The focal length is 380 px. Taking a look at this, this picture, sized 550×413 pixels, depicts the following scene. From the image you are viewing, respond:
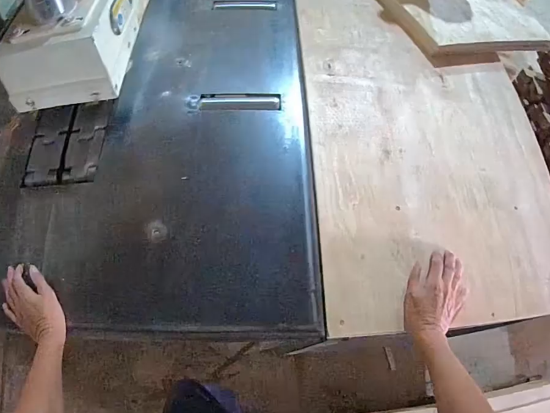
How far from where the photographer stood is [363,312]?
1.868 feet

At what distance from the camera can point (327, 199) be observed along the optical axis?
65.2 centimetres

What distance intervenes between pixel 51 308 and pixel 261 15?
31.05 inches

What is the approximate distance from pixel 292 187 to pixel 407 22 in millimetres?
585

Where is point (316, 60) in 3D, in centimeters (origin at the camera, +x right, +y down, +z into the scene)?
(9.0, -32.9, 79.3)

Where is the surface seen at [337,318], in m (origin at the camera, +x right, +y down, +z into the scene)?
(0.098, 0.176, 0.568)

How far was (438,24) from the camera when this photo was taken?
84.4 centimetres

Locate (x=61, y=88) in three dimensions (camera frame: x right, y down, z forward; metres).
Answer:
(-0.397, -0.228, 0.596)

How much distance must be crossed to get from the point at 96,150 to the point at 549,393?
61.18 inches

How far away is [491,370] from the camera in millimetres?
1284

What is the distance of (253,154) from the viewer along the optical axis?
678mm

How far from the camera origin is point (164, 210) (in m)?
0.62

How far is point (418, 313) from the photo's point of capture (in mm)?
544

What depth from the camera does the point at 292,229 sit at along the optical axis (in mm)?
615

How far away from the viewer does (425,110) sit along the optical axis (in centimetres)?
75.8

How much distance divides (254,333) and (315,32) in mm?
688
